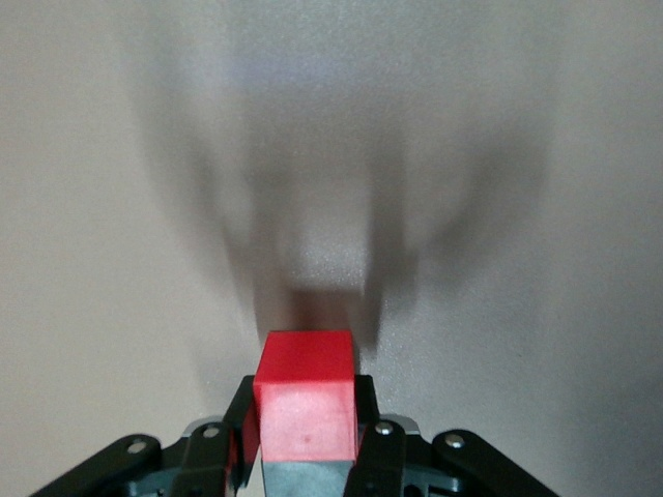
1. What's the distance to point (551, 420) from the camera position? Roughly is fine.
Roughly 180 millimetres.
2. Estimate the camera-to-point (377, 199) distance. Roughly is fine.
About 146 millimetres.
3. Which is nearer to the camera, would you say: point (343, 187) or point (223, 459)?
Point (223, 459) sits closer.
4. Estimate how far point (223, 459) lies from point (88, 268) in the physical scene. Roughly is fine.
Roughly 109 millimetres in a straight line.
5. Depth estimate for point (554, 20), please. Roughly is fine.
120 millimetres.
